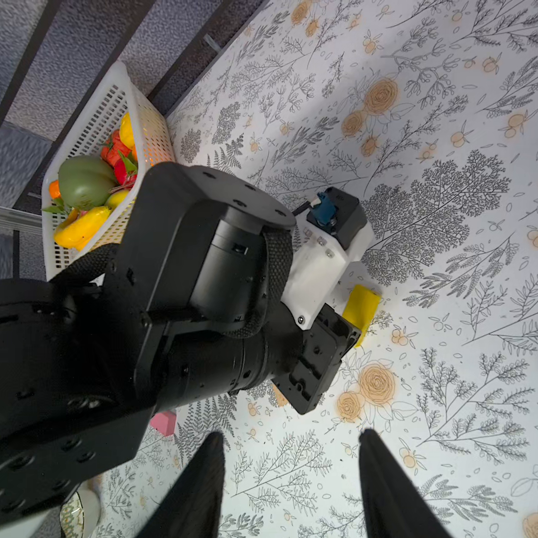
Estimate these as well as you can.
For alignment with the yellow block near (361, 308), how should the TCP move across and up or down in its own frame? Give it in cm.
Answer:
Right by 7 cm / down by 9 cm.
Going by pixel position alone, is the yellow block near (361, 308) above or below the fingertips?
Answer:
Above.
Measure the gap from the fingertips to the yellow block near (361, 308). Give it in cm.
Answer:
24 cm.
